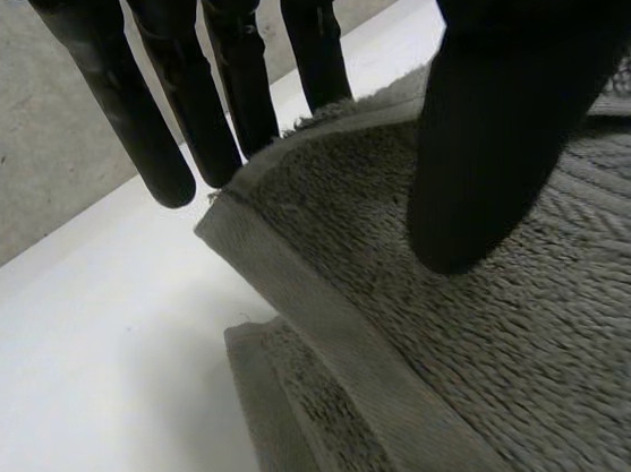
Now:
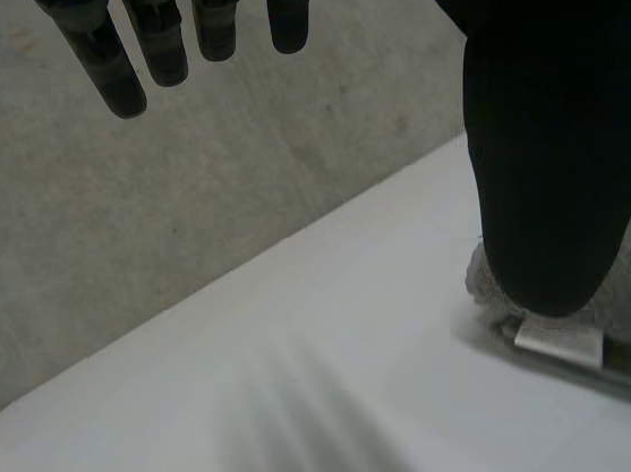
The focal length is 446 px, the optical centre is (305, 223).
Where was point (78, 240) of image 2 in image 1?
out of view
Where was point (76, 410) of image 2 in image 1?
out of view
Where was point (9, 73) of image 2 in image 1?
out of view
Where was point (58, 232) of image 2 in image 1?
out of view
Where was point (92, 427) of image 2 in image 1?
out of view
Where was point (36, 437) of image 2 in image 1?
out of view
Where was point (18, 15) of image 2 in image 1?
out of view
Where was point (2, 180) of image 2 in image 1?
out of view
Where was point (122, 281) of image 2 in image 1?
out of view
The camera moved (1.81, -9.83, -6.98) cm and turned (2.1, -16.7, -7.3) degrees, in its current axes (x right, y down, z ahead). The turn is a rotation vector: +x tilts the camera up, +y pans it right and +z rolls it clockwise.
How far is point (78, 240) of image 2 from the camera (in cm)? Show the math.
In image 1: out of view, so can't triangulate
Depth by eye ≈ 62.1 cm
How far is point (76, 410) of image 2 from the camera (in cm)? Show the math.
In image 1: out of view, so can't triangulate
Depth by eye ≈ 51.2 cm
